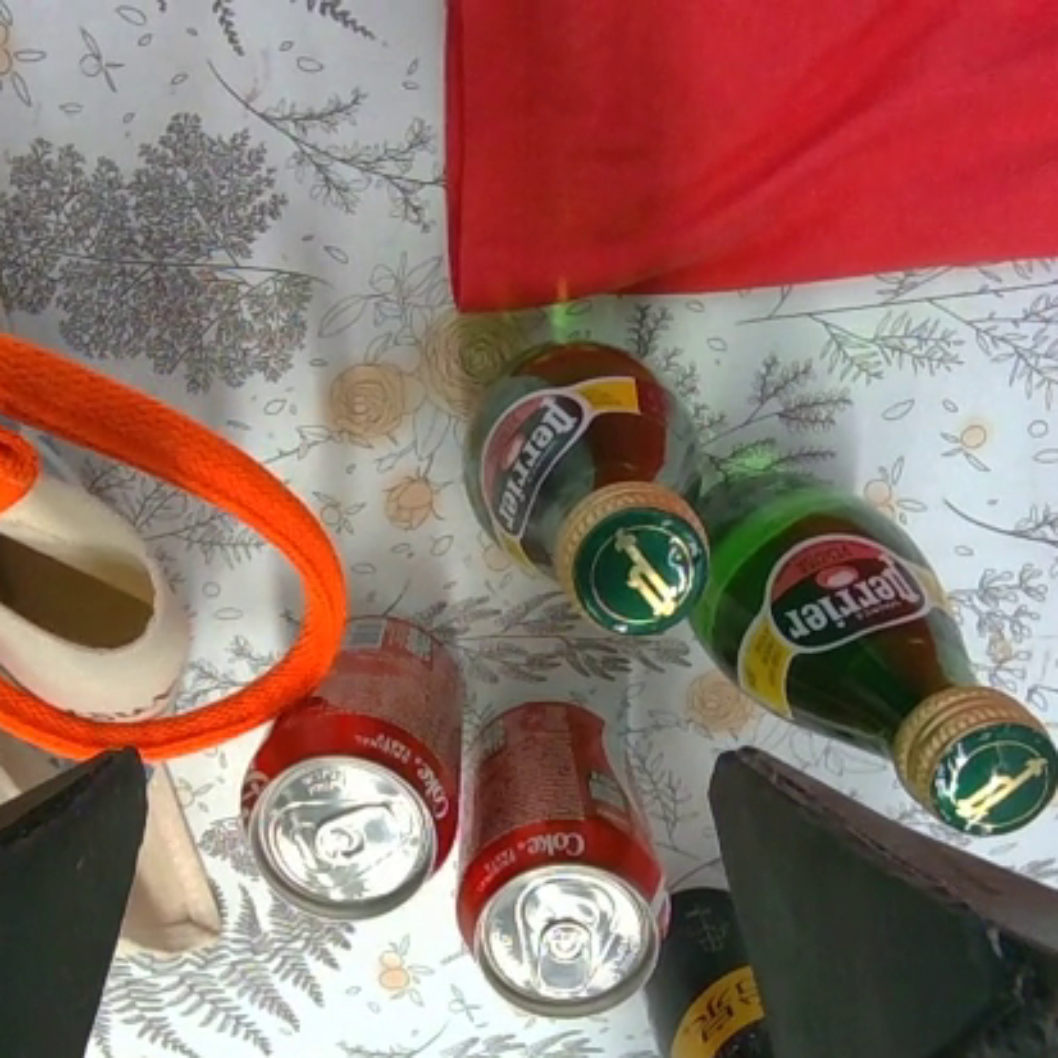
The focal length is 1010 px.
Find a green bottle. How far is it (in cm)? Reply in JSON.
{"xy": [823, 613], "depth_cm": 24.9}
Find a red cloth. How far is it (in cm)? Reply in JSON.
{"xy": [636, 142], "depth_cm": 31.8}
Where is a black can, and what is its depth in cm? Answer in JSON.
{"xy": [705, 992], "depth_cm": 35.1}
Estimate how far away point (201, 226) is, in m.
0.345
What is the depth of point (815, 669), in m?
0.248
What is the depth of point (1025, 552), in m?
0.368
